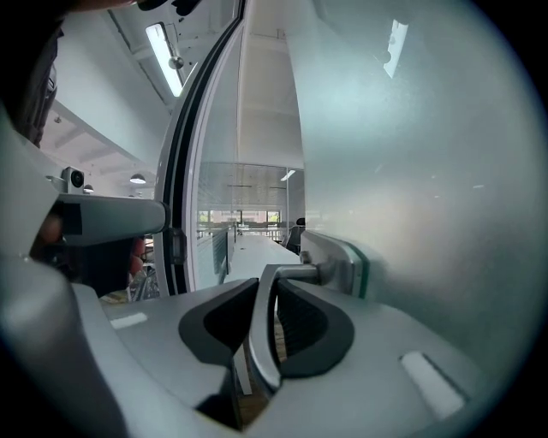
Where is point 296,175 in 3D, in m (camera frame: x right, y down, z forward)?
(0.686, -1.075, 3.315)

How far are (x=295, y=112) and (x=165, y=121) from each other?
11.096ft

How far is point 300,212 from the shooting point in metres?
3.331

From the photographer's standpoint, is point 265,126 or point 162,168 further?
point 265,126

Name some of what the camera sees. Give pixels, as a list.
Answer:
- metal lever handle [259, 329]

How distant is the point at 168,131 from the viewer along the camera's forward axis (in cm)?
21.5

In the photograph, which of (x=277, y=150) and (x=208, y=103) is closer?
(x=208, y=103)

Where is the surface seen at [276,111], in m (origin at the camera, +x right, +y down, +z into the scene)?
(0.157, -2.644, 2.750)

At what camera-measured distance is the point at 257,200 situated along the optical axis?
3.180 meters

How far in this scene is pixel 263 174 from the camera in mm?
3160

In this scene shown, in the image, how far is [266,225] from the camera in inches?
127.97

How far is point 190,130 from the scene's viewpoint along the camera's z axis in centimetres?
23.8

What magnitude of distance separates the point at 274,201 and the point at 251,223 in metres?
0.805

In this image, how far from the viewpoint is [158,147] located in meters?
2.402

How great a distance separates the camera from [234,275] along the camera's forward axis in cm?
73.5

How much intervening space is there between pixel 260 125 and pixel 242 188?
1737 mm

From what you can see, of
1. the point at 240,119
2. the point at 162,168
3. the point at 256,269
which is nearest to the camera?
the point at 162,168

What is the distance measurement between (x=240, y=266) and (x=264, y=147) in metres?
3.008
